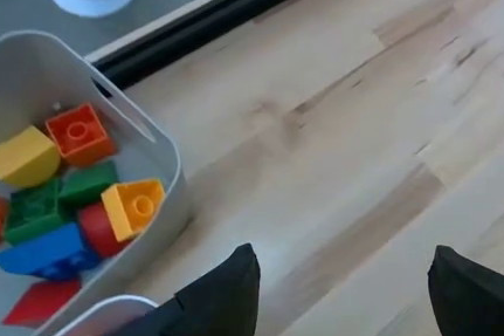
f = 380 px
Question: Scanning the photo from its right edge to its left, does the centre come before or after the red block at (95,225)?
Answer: before

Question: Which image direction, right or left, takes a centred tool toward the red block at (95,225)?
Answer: left

